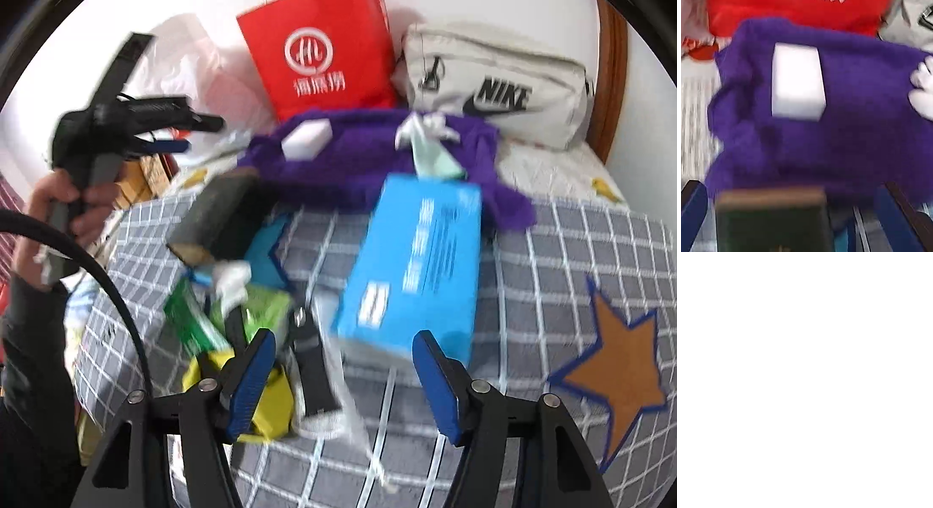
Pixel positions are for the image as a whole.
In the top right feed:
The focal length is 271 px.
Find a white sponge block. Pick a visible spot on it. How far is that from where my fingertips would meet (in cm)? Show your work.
Where the fingertips would meet: pixel (790, 184), depth ≈ 13.1 cm
White sponge block: pixel (797, 86), depth ≈ 26.8 cm
Ahead = object depth − fingertip depth = 26.8 − 13.1 = 13.7 cm
Right of the fingertips ≈ 0.6 cm
Down from the fingertips ≈ -6.2 cm
Straight-line distance = √(ahead² + right² + down²) = √(13.7² + 0.6² + (-6.2)²) = 15.0 cm
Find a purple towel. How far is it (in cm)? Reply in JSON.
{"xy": [862, 134], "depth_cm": 28.7}
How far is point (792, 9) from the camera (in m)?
0.306
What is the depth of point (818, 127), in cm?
28.1
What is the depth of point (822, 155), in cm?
26.2
